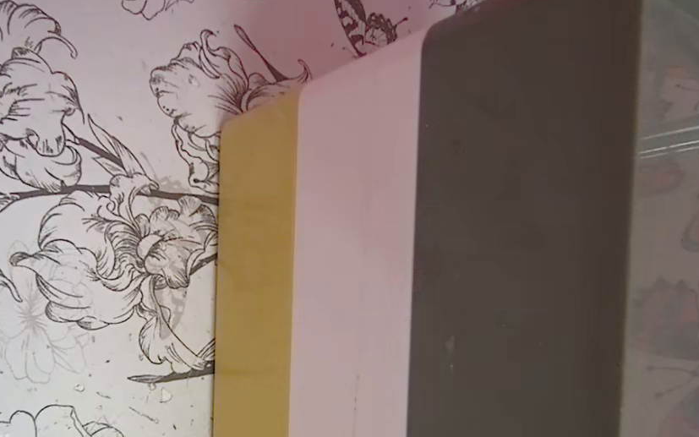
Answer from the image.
Say the depth of point (111, 274). (Unit: inches) Digits only.
10.8
Please report the distance between the lens and point (395, 114). (Unit: inches) Digits only.
8.9
Can you tell how much farther the camera is from point (47, 234) than from point (451, 239), in inches? Digits only.
2.3
depth of point (546, 110)
(Unit: inches) Digits only.
7.1
Tell me the distance from the camera to point (127, 104). (Unit: inches) Digits only.
11.4
What's the straight distance from point (563, 373) over to point (395, 114), in inches? Digits only.
4.2
Point (127, 104) to point (47, 234), how far, in inches? Digits only.
3.0
